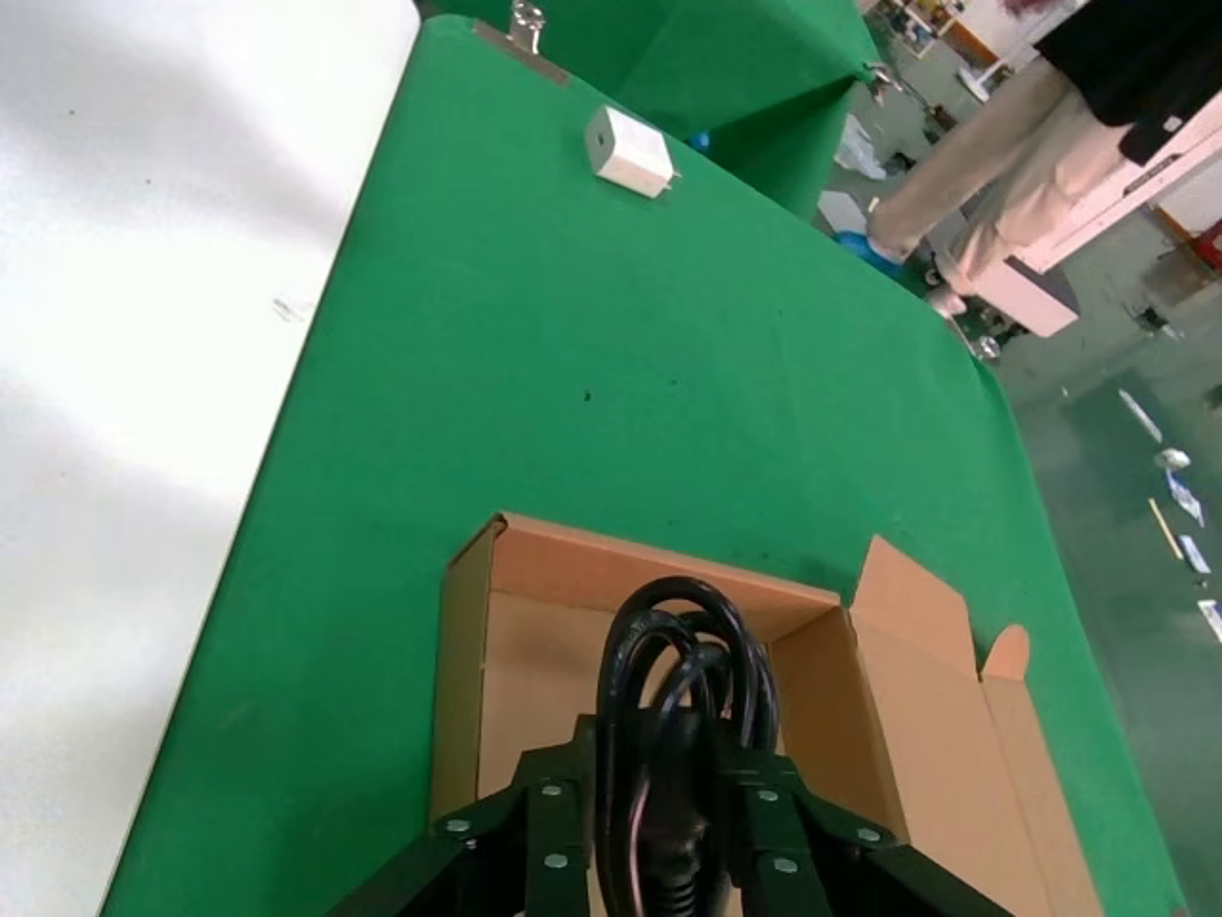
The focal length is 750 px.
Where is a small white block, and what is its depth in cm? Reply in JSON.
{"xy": [625, 148], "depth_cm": 50.8}
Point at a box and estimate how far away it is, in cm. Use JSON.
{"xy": [927, 746], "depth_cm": 33.9}
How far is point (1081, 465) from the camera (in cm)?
292.9
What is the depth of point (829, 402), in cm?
54.3
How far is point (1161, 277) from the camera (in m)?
5.576
